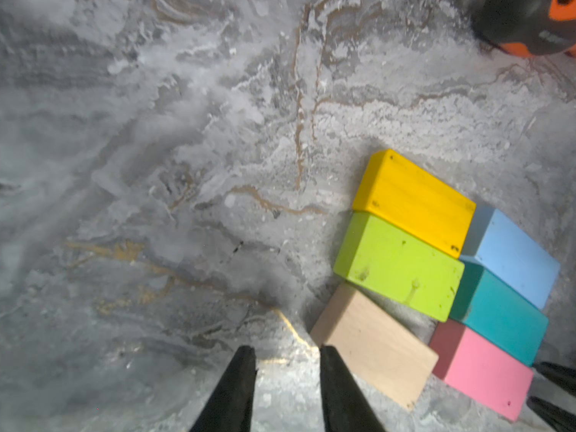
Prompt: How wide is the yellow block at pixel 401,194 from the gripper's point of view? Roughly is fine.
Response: 1 inch

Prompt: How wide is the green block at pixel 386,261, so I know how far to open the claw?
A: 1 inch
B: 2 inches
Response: A

